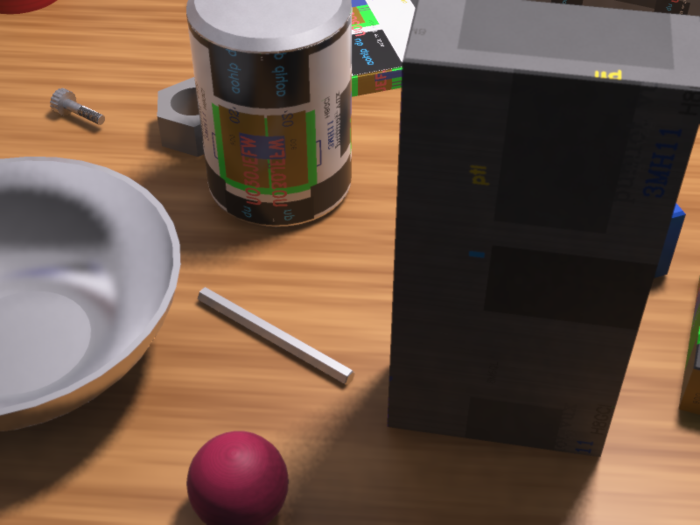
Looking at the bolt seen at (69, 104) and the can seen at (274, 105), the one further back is the bolt.
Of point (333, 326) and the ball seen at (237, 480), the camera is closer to the ball seen at (237, 480).
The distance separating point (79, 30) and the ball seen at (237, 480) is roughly 0.37 m.
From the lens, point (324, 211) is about 0.52 m away.
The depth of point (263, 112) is 0.47 m.
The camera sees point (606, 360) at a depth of 0.38 m.
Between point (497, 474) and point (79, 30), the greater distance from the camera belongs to point (79, 30).
